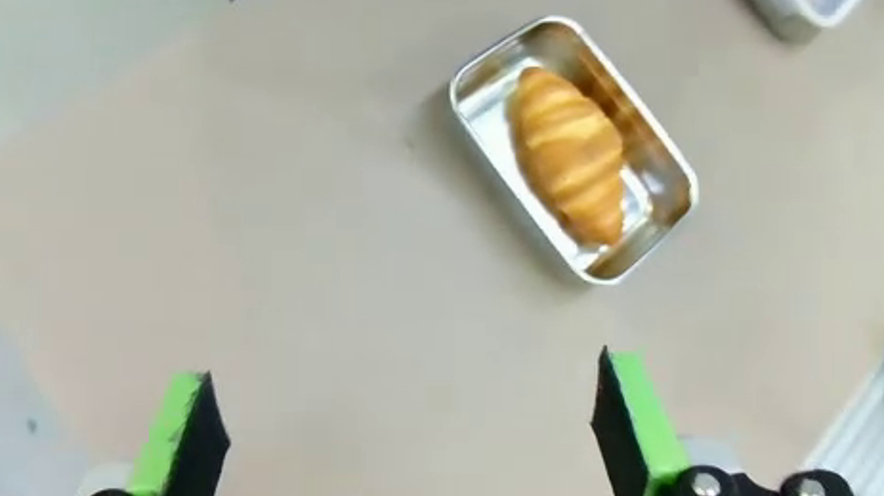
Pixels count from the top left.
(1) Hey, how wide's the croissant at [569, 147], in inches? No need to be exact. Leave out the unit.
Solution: 3
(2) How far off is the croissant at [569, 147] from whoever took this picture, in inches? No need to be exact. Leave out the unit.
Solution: 19
